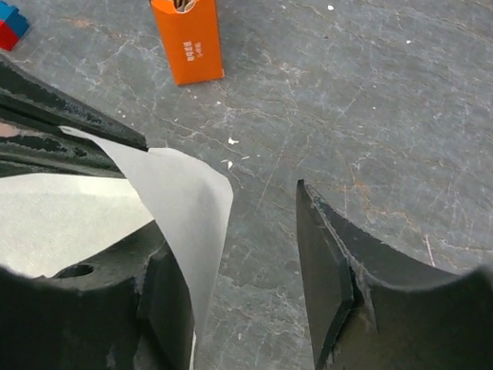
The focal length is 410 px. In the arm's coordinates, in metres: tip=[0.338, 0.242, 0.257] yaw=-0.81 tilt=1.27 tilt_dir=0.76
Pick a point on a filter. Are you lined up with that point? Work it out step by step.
Filter: at (182, 193)
Spot straight below the gripper: (248, 265)
Offset right in the picture ≈ -0.021 m
Offset up in the picture ≈ -0.008 m, ignoring height (the point only appears above the landing spot because of the viewpoint)
Picture right, in the arm's axes = (cos(yaw), sin(yaw)) = (cos(-0.81), sin(-0.81)) = (0.689, -0.724)
Picture up, in the arm's axes = (-sin(yaw), cos(yaw)) = (0.724, 0.689)
Move = offset right * picture right + offset up * picture up = -0.021 * (0.689, -0.724) + (-0.008) * (0.724, 0.689) = (-0.020, 0.010) m
New position = tip + move = (0.338, 0.242) + (-0.020, 0.010) = (0.318, 0.252) m
Length of the move = sqrt((-0.020)^2 + 0.010^2) = 0.022 m
Lined up (within 0.02 m)? 0.022 >= 0.02, so no
